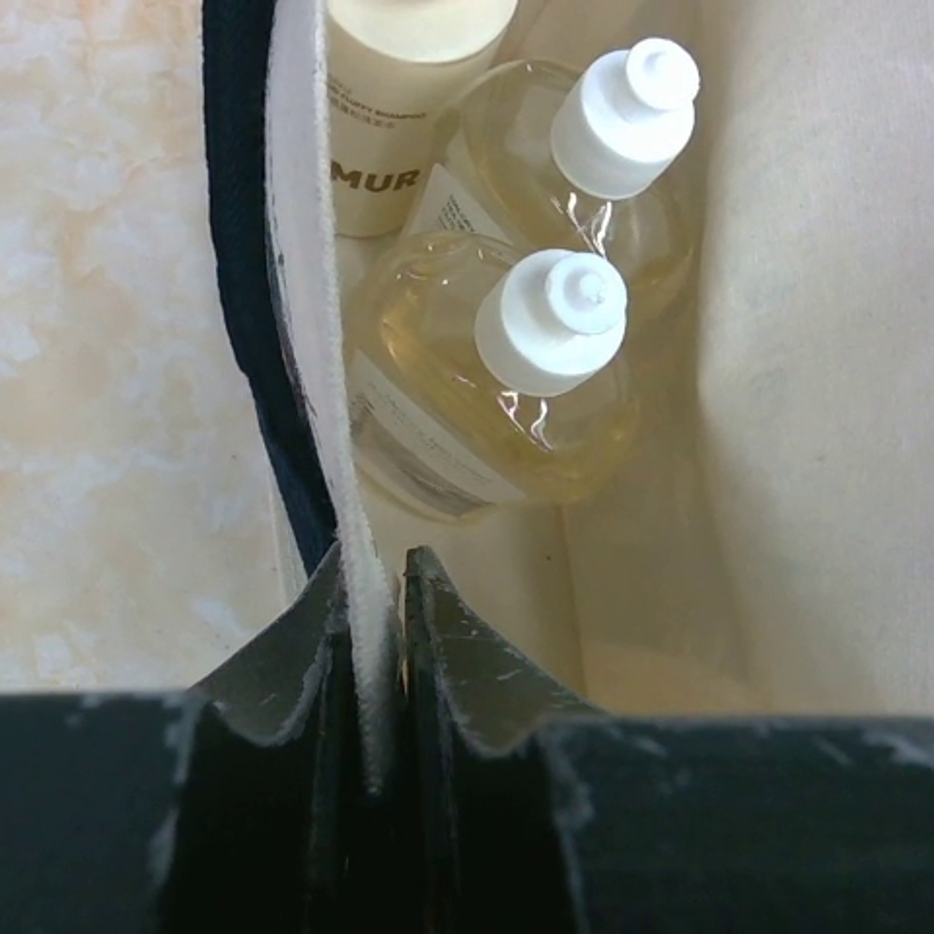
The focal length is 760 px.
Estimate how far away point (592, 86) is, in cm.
17.3
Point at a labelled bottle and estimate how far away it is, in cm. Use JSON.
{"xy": [485, 374], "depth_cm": 18.0}
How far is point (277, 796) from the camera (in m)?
0.050
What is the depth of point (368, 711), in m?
0.096
